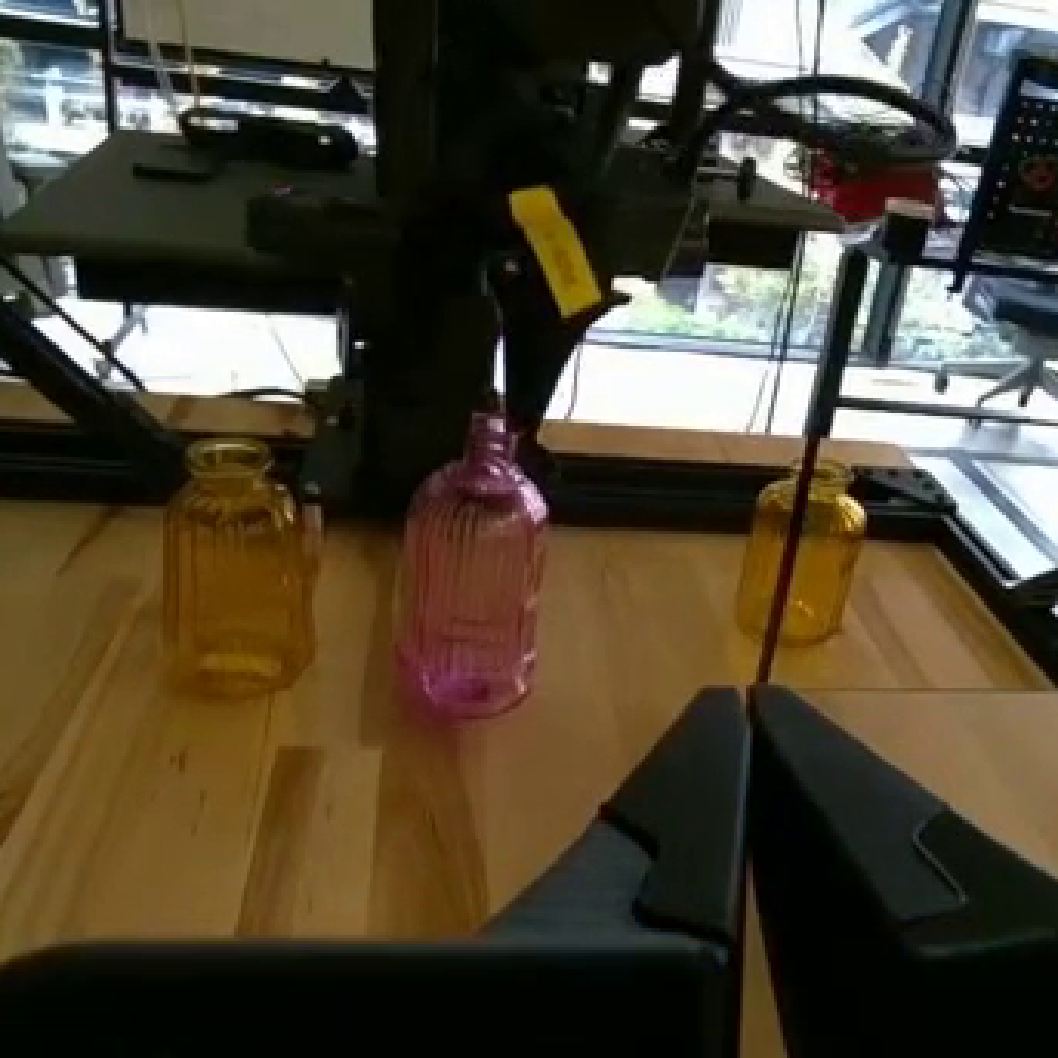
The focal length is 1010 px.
### Measured side to side, is the amber-yellow vase at (242, 538) larger than 40 mm? True or false?
true

### the ribbed pink vase at (473, 538) how wide
(in mm) Number only.
59

### Which is greater in size, the ribbed pink vase at (473, 538) or the amber-yellow vase at (242, 538)?
ribbed pink vase

### Need depth of the amber-yellow vase at (242, 538) from the camera. (in mm) Number only.
431

